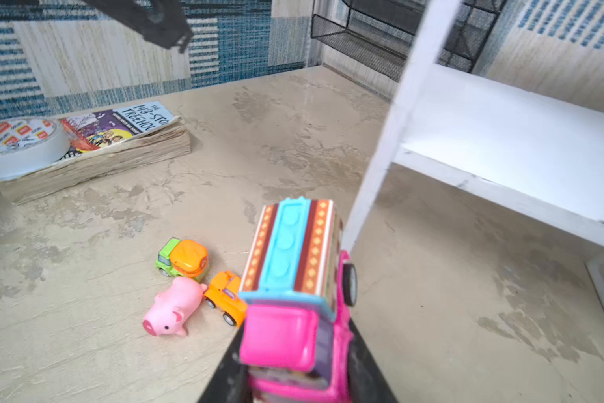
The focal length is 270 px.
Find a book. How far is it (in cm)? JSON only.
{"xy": [126, 138], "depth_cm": 35.0}
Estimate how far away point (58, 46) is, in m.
0.432
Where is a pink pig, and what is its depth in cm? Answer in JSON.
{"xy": [179, 300], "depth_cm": 21.2}
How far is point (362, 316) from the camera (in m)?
0.252
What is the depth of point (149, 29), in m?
0.117
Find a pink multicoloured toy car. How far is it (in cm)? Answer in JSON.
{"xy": [297, 291], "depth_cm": 6.6}
